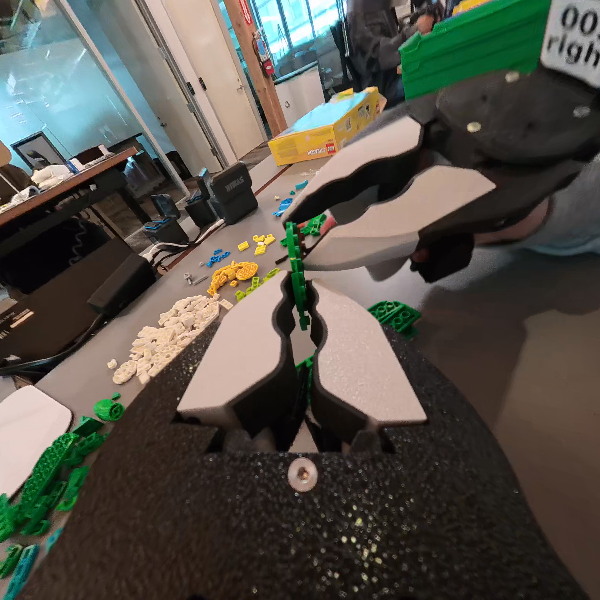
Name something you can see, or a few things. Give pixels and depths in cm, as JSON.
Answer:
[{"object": "green half-round brick plate", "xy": [297, 260], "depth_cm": 11.5}, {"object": "loose green brick", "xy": [394, 313], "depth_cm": 19.1}, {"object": "yellow box", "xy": [324, 136], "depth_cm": 54.9}]

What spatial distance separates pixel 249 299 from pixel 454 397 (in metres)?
0.079

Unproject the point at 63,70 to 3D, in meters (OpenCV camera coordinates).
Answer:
(-2.550, -2.472, 2.711)

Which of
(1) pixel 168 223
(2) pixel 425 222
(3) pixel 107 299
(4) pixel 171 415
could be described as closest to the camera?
(4) pixel 171 415

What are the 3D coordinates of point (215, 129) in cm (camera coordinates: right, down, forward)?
(-133.9, -270.5, 400.2)

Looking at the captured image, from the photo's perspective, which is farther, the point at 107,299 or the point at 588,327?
the point at 107,299

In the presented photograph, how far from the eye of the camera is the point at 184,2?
3.421 m

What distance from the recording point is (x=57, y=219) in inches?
49.62

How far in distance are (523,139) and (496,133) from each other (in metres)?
0.011

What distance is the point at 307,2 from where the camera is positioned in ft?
13.251

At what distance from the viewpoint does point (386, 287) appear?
240 mm

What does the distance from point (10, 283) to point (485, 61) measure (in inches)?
87.35

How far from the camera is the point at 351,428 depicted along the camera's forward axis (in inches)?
2.67

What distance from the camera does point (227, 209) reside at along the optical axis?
1.513 feet

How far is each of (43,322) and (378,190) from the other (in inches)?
21.07

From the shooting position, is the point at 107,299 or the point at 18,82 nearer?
the point at 107,299

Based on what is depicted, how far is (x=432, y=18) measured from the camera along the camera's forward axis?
49.87 inches

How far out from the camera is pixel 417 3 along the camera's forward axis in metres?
1.982
